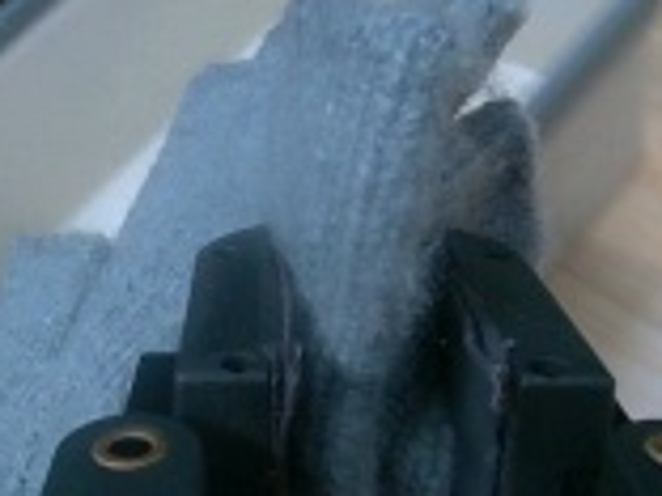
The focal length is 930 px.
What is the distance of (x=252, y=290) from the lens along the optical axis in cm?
8.9

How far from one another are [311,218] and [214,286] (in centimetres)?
1.8

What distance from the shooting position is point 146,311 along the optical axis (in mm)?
128

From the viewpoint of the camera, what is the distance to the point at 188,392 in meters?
0.073

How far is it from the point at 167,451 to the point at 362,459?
2.8 cm

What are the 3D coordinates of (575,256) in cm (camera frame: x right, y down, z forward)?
(7.8, 0.3, 30.3)

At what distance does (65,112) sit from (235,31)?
3.33 inches

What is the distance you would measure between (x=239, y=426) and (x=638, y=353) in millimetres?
227

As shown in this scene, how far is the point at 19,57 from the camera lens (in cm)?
33.0

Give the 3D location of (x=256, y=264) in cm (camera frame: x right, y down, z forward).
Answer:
(-0.8, 0.2, 9.5)

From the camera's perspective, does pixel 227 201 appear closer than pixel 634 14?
Yes

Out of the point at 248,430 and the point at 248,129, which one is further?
the point at 248,129

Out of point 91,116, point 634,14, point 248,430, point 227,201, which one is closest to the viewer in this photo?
point 248,430

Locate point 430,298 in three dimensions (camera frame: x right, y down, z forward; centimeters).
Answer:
(1.0, 0.5, 9.7)

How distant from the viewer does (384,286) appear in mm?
95

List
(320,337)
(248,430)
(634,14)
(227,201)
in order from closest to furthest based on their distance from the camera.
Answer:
(248,430) → (320,337) → (227,201) → (634,14)

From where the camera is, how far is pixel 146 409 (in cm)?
8.1

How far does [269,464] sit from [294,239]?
0.035 metres

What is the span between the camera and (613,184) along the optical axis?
306 millimetres

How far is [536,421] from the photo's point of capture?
2.95 inches

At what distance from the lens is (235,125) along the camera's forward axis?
0.461 feet

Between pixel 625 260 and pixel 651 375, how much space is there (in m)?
0.041

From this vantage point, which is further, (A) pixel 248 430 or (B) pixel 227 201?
(B) pixel 227 201
